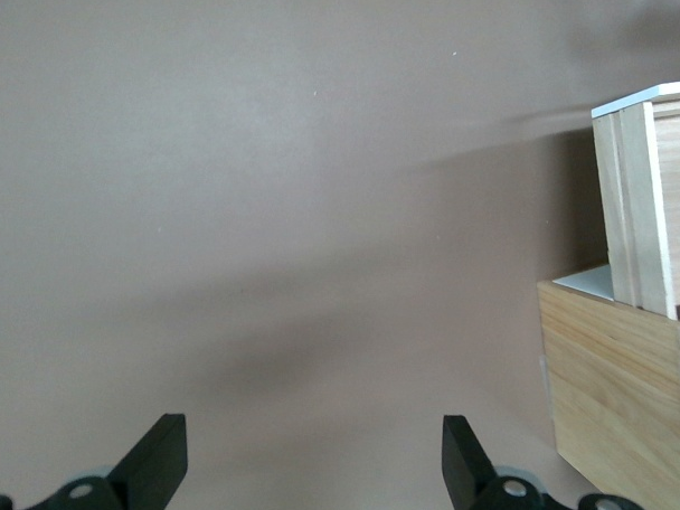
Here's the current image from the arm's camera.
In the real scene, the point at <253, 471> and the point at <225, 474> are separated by 0.033 metres, point to point.
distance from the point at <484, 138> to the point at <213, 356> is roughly 0.407 metres
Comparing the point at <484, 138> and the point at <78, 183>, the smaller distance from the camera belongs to the point at <78, 183>.
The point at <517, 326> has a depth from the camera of 0.560 metres.
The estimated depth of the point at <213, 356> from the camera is 0.495 metres.
